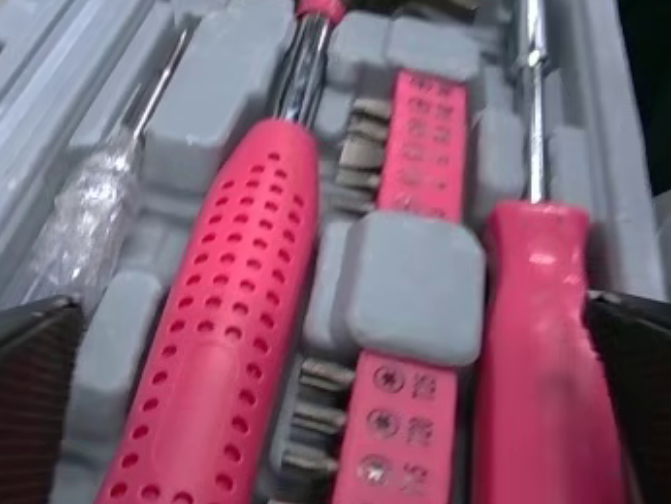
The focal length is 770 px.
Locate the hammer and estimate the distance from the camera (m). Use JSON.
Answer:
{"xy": [214, 429], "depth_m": 0.106}

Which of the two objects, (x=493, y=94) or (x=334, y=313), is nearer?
(x=334, y=313)

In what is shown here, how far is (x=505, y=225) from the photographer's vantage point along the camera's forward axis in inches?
5.68

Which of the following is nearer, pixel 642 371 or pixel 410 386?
pixel 642 371

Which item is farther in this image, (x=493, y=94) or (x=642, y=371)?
(x=493, y=94)

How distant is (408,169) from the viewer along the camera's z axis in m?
0.152

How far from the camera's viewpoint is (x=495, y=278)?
0.140m

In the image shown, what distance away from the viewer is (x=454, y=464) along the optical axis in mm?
118

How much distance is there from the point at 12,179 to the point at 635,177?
0.122 metres

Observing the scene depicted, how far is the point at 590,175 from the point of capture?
167mm

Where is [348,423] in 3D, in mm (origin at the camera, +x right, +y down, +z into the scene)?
(1, 25, 113)

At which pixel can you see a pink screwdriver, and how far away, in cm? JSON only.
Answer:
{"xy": [543, 429], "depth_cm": 11.6}

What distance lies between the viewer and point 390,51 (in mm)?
178

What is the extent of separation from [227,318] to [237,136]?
0.051 m

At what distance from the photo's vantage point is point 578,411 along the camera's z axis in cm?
11.7

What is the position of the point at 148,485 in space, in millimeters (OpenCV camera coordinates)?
(-25, 31, 100)

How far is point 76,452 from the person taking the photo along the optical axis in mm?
111

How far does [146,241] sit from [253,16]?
0.072 meters
